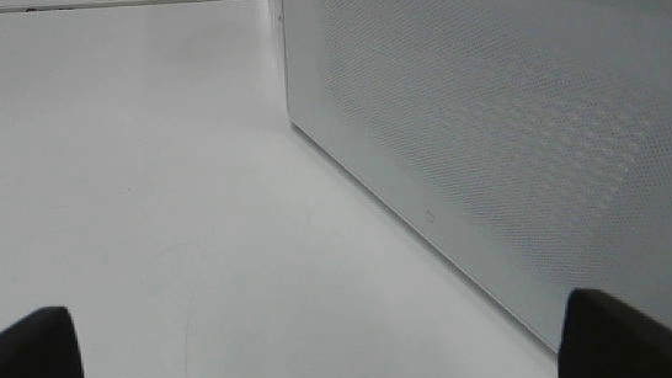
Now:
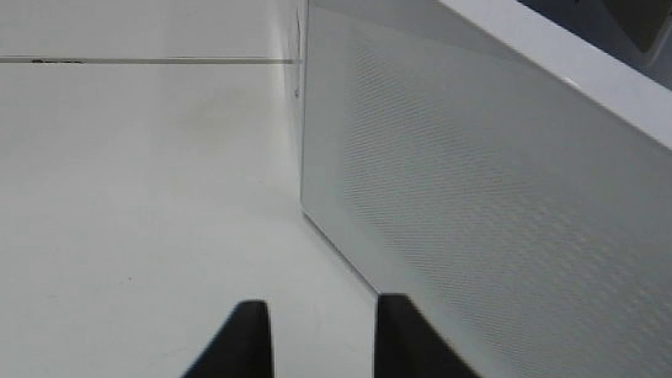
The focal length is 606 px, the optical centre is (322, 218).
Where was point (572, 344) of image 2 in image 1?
[535, 178]
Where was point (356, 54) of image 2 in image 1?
out of view
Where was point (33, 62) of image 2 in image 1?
[27, 10]
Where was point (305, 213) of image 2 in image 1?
[293, 122]
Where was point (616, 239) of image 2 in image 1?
[560, 54]
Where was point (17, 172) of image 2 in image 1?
[18, 106]
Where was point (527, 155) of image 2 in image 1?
out of view
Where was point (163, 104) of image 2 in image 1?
[153, 39]
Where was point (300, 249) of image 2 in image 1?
[290, 156]
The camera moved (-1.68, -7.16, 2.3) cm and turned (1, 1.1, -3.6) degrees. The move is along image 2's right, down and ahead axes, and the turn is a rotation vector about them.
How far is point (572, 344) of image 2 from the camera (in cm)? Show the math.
In image 1: (535, 178)
Lens distortion: small
With the camera's turn undone = (535, 178) rotated by (-1, -1.1, 3.6) degrees = (524, 202)
Disparity in y = 202 - 344 = -142 px
Pixels from centre = 202 - 218 = -16 px
Depth = (focal length * move down - pixels from centre * move ahead) / disparity = (606 * (-7.16) - (-16) * 2.3) / (-142) = (-4338.96 - (-36.8)) / (-142) = -4302.16 / (-142) = 30.3 cm
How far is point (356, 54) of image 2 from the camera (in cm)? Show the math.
In image 1: out of view, so can't triangulate
Depth ≈ 35.9 cm
